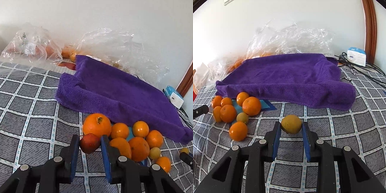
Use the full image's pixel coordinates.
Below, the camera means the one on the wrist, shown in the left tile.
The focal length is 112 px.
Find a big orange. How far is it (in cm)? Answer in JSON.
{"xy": [97, 125], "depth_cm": 14.6}
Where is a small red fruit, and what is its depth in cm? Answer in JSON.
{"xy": [89, 143], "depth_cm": 10.9}
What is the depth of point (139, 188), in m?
0.048
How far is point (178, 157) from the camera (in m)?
0.192
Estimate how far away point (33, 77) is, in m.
0.213
